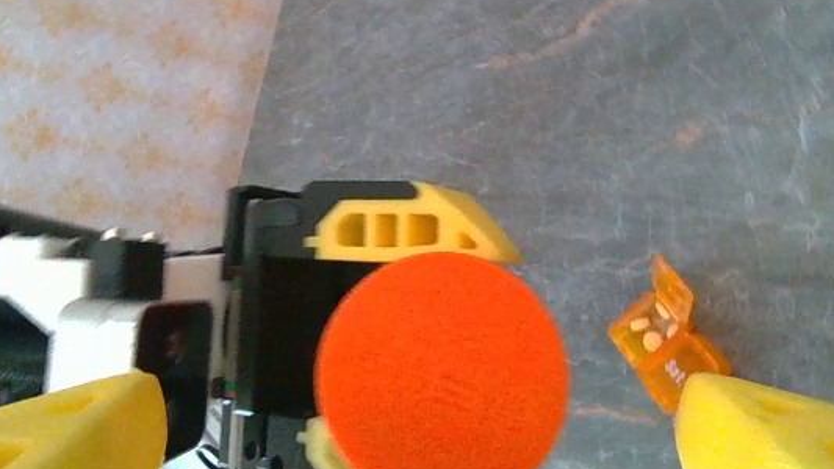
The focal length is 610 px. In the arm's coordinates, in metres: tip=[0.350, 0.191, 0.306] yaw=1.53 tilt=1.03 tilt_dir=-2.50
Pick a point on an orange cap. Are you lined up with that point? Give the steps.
Orange cap: at (442, 369)
Where the gripper would land, going straight down: (559, 391)
Gap right in the picture ≈ -0.016 m
Gap up in the picture ≈ 0.003 m
Picture right, in the arm's axes = (cos(yaw), sin(yaw)) = (cos(1.53), sin(1.53)) = (0.041, 0.999)
Picture up, in the arm's axes = (-sin(yaw), cos(yaw)) = (-0.999, 0.041)
Move = gap right × picture right + gap up × picture up = -0.016 × (0.041, 0.999) + 0.003 × (-0.999, 0.041) = (-0.004, -0.016) m
Target = tip + move = (0.350, 0.191) + (-0.004, -0.016) = (0.346, 0.175) m
Distance to move = √((-0.004)² + (-0.016)²) = 0.016 m
Lined up (within 0.02 m)? 0.016 < 0.02, so yes
